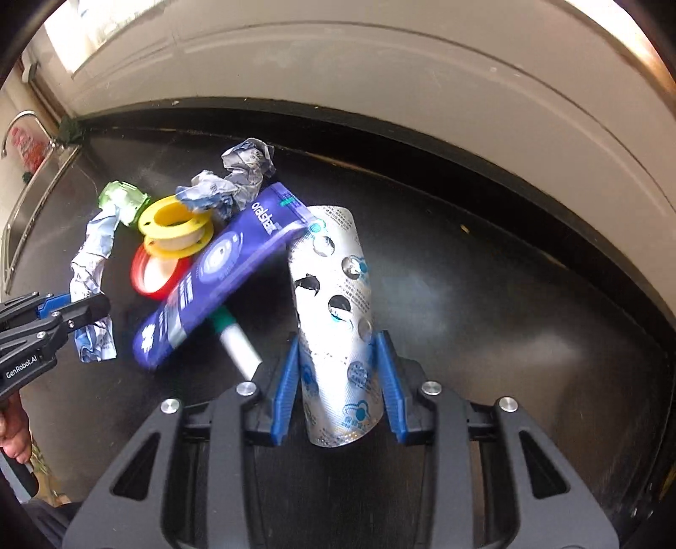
(1) What's the distance from my viewpoint to point column 432, row 436?
Solution: 61 millimeters
(2) Let me check the distance from point column 173, row 342 to point column 122, row 330.
Solution: 91 millimeters
(3) Point column 146, row 344 is how far from the camera?
Solution: 118 millimeters
(4) Is it the case that point column 431, row 489 lies farther from the camera than point column 317, row 360? Reply YES or NO.
Solution: NO
(5) What's the distance to point column 122, row 330 from the camera position?
Solution: 151 millimeters
(6) When you look at this picture and think about how far things are from the camera, which would you say is nearer, point column 271, row 288 or point column 173, row 342?
Solution: Point column 173, row 342
